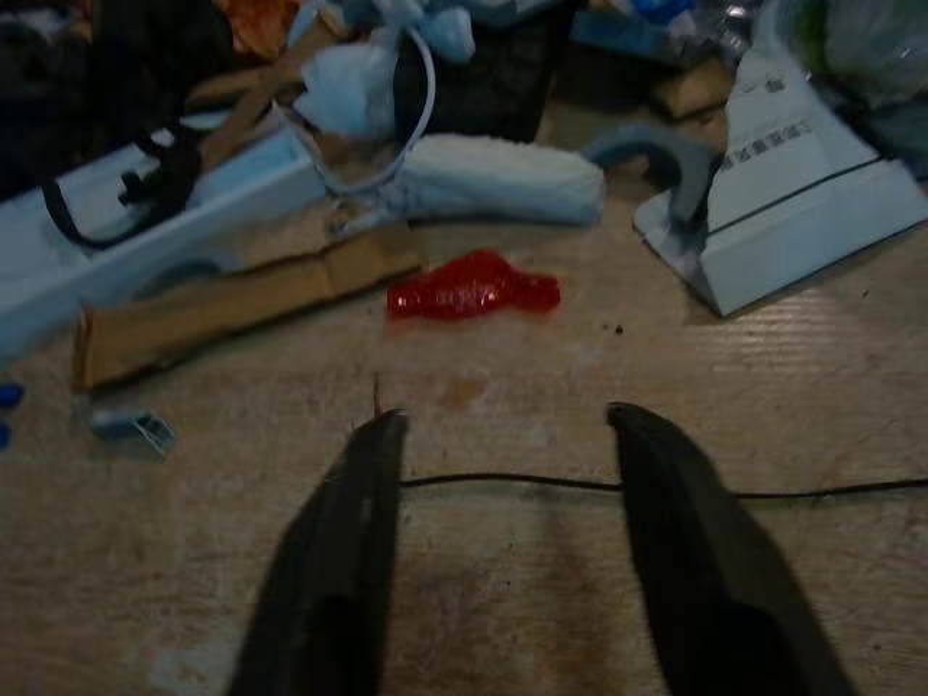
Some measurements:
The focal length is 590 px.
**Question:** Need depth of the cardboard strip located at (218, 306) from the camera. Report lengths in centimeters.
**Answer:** ~22 cm

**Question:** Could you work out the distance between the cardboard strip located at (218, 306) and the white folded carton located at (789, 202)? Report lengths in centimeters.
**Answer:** ~20 cm

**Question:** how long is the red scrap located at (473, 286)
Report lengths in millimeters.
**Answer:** ~61 mm

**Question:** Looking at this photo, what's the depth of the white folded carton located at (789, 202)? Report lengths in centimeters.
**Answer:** ~18 cm

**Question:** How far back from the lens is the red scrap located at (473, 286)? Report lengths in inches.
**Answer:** ~8 in

